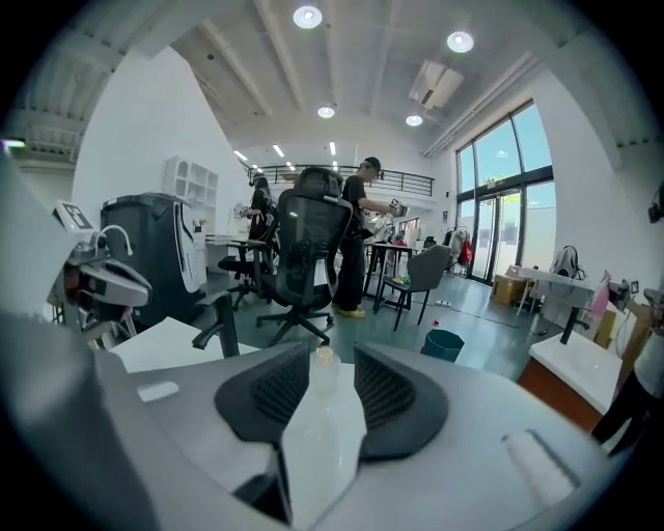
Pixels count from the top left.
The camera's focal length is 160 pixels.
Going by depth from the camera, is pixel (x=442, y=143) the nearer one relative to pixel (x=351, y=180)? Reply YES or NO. NO
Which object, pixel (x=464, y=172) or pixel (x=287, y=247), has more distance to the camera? pixel (x=464, y=172)
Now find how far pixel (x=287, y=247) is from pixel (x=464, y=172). 5.84 m
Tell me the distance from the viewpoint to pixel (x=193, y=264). 1.11 m
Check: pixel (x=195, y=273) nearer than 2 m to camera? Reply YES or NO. YES
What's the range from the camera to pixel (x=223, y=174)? 2.45 m
